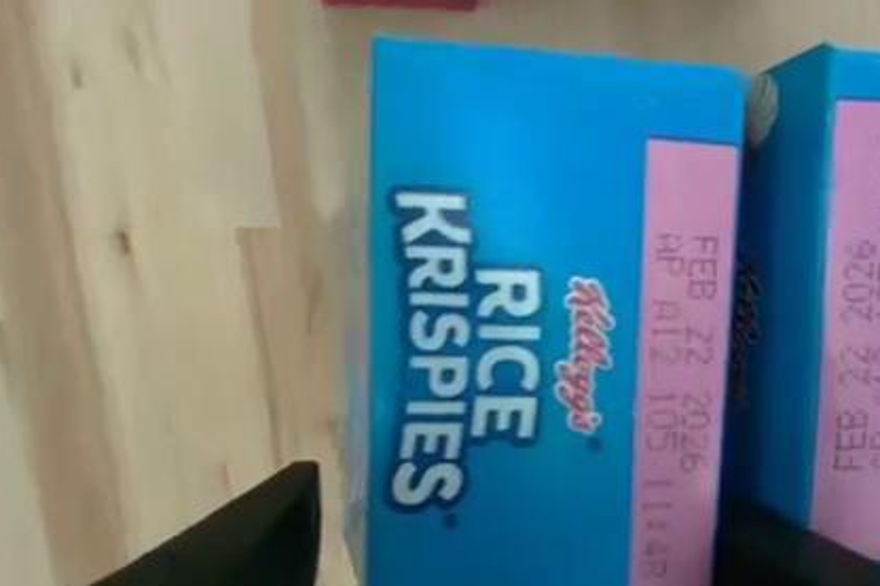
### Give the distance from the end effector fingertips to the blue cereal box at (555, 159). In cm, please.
5.4 cm

